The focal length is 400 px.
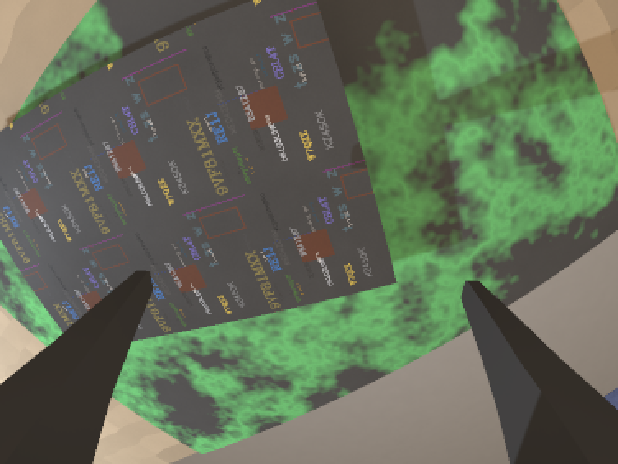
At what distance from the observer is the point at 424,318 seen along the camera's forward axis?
0.209 m

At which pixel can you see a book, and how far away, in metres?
(193,176), 0.150 metres

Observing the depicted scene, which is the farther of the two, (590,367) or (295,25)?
(590,367)

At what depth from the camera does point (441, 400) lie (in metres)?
1.574

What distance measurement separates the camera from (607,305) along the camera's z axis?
4.322 feet

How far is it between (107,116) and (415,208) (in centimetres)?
13.6

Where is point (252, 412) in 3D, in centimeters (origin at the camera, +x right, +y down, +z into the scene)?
(-3.9, 12.2, 25.4)

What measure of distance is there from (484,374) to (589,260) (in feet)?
2.072

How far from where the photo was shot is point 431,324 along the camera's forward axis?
211 millimetres

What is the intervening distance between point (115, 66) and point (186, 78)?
0.094 ft

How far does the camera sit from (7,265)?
0.657ft

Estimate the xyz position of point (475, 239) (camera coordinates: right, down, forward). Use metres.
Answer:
(0.081, 0.004, 0.184)

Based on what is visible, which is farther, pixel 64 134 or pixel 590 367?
pixel 590 367

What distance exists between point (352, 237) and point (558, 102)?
0.365 ft

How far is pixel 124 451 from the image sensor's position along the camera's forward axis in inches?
11.81

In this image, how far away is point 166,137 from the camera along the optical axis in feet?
0.467

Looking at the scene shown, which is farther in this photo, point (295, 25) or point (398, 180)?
point (398, 180)

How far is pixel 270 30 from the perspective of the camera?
123mm
